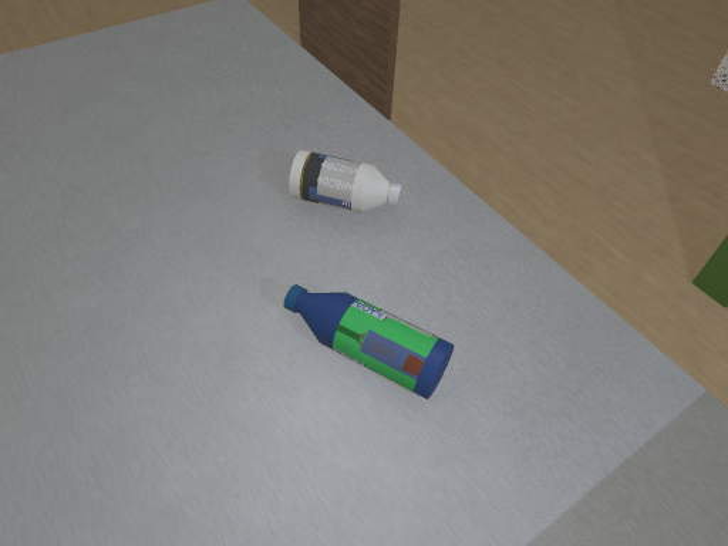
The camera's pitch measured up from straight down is 40°.
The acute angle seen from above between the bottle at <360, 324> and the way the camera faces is 62°.
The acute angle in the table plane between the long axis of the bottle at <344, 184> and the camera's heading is 76°.
